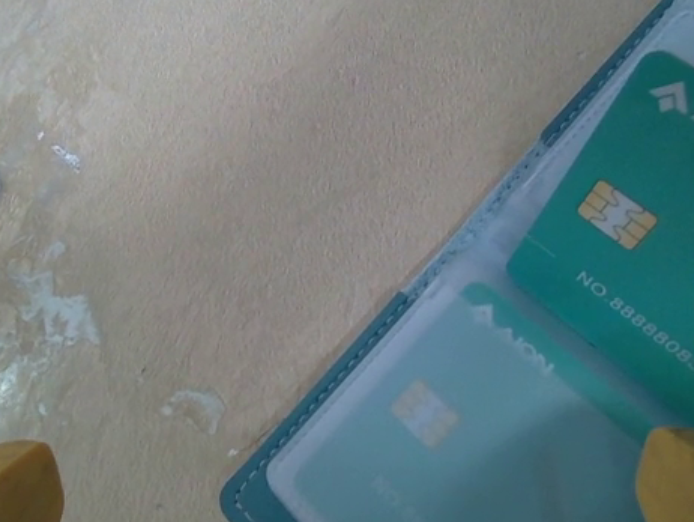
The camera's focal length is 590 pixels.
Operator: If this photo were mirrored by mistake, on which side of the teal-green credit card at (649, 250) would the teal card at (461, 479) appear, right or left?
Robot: right
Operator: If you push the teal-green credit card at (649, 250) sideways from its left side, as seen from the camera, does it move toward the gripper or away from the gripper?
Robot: away from the gripper
